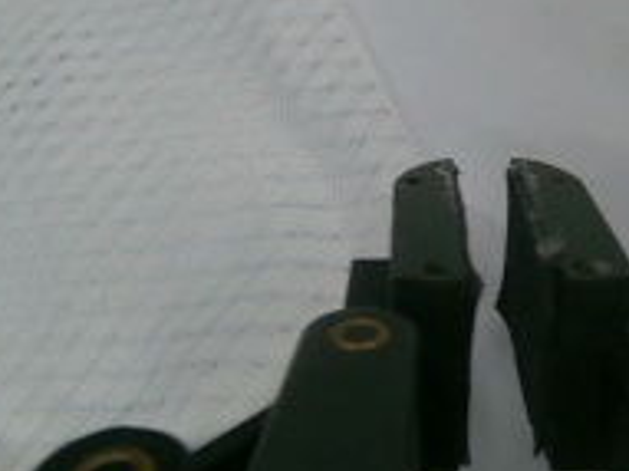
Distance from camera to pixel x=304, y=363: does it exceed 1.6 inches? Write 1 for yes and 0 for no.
1

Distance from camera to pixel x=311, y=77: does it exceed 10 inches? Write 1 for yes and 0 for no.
0

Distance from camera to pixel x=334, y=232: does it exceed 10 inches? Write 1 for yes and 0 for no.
0

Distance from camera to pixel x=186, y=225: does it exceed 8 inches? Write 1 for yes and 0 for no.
0

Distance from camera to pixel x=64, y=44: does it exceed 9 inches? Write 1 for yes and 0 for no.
0

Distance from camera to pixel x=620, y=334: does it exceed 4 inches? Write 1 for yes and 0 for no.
0

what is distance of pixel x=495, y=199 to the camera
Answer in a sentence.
Pixel x=495, y=199 sits 4.9 inches from the camera.

